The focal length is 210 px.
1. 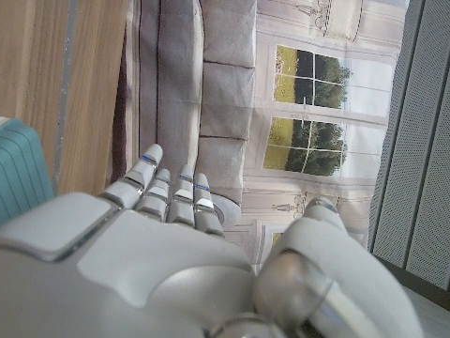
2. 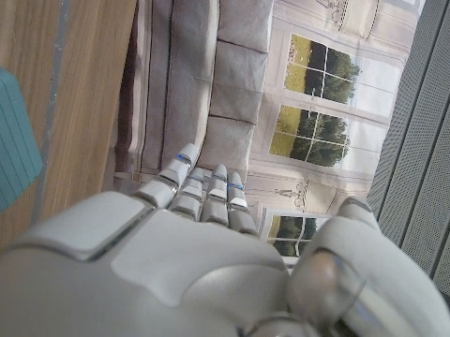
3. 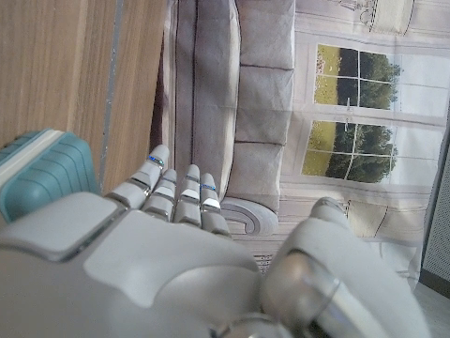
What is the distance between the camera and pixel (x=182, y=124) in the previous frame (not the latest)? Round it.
64 centimeters
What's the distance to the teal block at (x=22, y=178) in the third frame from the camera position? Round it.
13 centimeters
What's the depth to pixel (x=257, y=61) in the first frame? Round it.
60 centimeters
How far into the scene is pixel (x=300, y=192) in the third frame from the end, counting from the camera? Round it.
70 centimeters
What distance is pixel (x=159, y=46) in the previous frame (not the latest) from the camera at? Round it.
60 centimeters
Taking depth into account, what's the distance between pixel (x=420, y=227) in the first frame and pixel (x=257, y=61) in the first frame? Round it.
125 centimeters
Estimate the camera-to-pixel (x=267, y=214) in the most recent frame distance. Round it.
61 centimeters
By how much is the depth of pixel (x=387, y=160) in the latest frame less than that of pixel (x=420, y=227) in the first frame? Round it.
55 centimeters
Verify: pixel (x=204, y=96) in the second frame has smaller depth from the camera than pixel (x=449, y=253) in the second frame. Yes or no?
Yes
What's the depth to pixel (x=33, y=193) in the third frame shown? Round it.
13 centimeters
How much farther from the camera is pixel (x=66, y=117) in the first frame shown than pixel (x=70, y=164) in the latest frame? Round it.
16 centimeters
